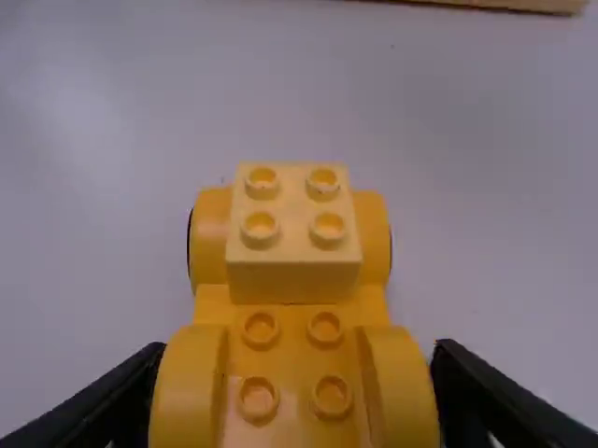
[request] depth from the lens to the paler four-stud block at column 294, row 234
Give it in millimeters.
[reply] 91 millimeters
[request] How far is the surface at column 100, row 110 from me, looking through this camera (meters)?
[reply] 0.193 meters
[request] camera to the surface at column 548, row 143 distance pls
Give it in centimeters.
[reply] 19.2 centimeters
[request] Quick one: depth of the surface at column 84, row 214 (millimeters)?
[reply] 144 millimeters
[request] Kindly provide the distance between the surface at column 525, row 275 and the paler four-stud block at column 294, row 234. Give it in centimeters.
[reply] 9.6 centimeters
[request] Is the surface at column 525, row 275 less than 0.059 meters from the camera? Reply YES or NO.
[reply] NO
